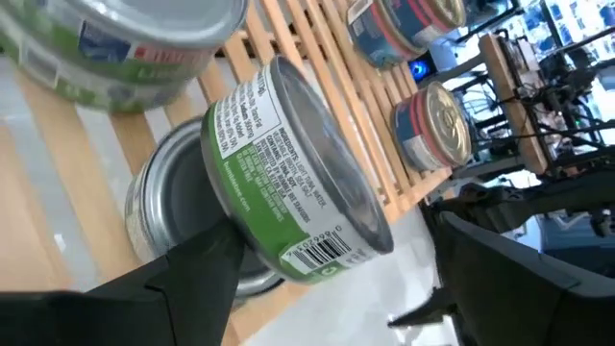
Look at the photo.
**Question:** If a fog effect that thickens with distance were added to this image, which of the silver-topped can @ (430, 124) or the green-labelled can @ (111, 95) would stay more clearly visible?
**Answer:** the green-labelled can

**Question:** Pushing the green-labelled can @ (111, 95) away from the silver-topped can @ (430, 124): right or left, camera view?
**Answer:** left

**Question:** Which of the green-labelled can @ (111, 95) or the silver-topped can @ (430, 124) would a right-to-left scan of the image pass over second?
**Answer:** the green-labelled can

**Question:** Starting at the camera, which would the arm touch after the shorter straight move, the silver-topped can @ (430, 124) or the green-labelled can @ (111, 95)?
**Answer:** the green-labelled can

